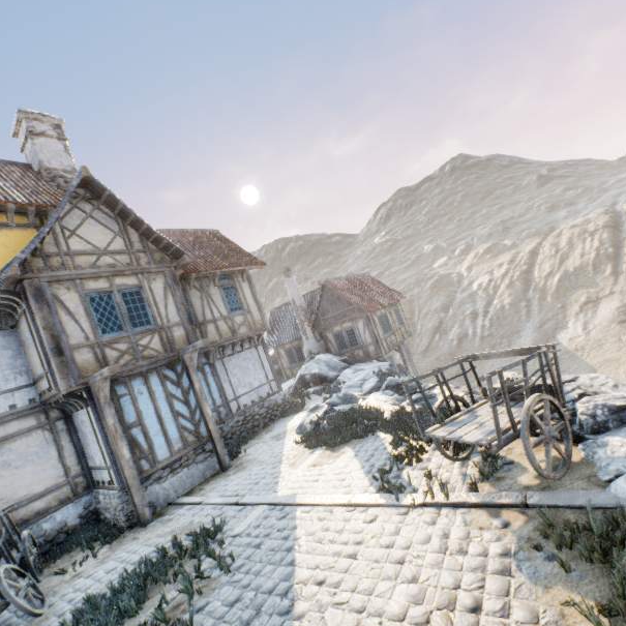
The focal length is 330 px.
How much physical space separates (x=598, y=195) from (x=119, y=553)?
81.5 m

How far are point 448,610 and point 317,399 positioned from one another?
12.5 meters

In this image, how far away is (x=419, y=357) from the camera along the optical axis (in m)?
44.3

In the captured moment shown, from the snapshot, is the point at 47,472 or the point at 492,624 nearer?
the point at 492,624

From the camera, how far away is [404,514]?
517 centimetres

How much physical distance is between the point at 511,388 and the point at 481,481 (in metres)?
1.80

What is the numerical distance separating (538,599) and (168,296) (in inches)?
441

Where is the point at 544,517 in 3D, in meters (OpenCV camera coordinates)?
(2.78, 2.46, 3.91)

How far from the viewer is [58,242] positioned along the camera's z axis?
928 centimetres

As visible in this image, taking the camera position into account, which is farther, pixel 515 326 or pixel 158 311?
pixel 515 326

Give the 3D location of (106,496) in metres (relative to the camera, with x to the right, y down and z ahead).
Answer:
(-5.76, 5.11, 9.12)

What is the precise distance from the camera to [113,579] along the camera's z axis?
21.1ft

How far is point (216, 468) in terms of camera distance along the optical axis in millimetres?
10724

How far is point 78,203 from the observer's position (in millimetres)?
9993

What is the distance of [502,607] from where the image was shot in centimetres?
323

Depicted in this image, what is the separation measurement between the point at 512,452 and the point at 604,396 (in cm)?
190

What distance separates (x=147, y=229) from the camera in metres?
10.9

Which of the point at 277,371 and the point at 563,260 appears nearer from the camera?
the point at 277,371

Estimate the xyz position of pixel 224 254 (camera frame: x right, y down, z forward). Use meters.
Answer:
(-4.19, -2.75, 15.67)

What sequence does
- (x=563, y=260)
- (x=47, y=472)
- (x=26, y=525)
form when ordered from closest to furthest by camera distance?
(x=26, y=525) → (x=47, y=472) → (x=563, y=260)

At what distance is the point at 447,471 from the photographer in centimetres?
592

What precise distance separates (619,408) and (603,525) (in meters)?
2.42

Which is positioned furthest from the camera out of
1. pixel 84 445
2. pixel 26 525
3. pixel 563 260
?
pixel 563 260
